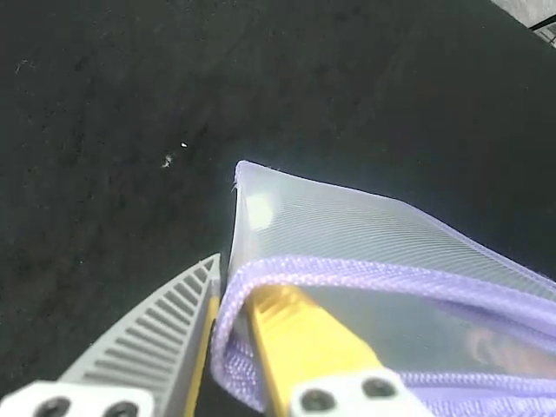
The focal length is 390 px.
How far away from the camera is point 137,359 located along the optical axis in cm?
8.6

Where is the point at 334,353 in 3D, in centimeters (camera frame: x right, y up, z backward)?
(1.2, -3.2, -8.7)

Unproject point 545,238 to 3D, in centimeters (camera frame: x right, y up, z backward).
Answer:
(21.0, -2.3, -30.8)

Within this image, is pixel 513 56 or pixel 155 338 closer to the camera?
pixel 155 338

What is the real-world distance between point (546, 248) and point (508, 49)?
0.528 ft

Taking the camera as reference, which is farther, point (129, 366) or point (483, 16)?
point (483, 16)

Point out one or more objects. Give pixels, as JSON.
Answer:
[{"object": "pouch", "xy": [365, 226]}]

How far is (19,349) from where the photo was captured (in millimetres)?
261

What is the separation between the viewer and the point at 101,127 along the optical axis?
0.276 metres

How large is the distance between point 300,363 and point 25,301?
251mm

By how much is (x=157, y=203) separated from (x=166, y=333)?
0.193 m

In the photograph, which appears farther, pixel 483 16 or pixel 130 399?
pixel 483 16

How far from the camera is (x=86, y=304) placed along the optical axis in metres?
0.268

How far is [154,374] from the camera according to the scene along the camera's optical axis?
83 mm

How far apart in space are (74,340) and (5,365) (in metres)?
0.047

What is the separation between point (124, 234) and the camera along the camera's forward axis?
0.896ft

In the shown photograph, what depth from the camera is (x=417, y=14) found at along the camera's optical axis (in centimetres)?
30.8

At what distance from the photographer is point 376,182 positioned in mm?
295
